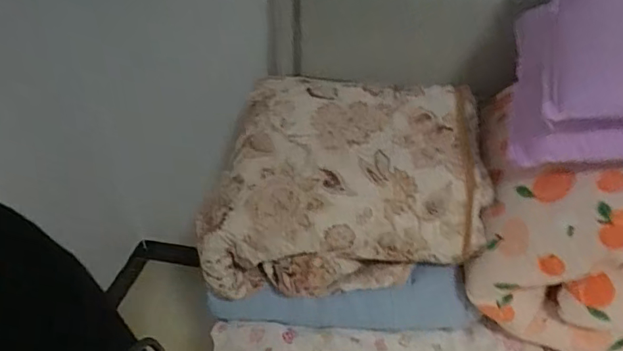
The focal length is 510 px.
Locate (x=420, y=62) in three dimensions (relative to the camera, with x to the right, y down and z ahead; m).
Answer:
(0.226, -0.235, 1.054)

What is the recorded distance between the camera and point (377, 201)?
2.419 feet

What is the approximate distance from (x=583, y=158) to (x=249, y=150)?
0.498 meters

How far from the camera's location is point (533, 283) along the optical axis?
0.708 m

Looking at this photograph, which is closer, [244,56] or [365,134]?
[365,134]

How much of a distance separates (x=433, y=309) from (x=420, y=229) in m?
0.164

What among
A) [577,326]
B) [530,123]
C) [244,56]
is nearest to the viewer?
[530,123]

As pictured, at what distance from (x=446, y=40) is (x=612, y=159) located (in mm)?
456

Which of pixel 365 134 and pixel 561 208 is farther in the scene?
pixel 365 134

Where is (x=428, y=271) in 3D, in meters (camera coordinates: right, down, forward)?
(0.184, 0.151, 0.800)

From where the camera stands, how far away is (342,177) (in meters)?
0.751

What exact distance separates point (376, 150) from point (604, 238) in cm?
33.1

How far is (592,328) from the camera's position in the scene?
746 millimetres

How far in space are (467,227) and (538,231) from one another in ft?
0.311

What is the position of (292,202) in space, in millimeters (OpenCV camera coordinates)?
(-29, 39, 749)

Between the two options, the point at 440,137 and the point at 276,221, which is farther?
the point at 440,137

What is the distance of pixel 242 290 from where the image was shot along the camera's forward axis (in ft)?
2.813

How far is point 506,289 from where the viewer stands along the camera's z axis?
727 millimetres

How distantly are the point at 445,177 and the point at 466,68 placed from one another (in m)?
0.466

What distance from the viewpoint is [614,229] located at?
64.3 centimetres

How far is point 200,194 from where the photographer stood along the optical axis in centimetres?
84.8

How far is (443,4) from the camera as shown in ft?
2.888

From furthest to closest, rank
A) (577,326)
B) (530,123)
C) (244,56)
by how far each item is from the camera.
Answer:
(244,56) → (577,326) → (530,123)
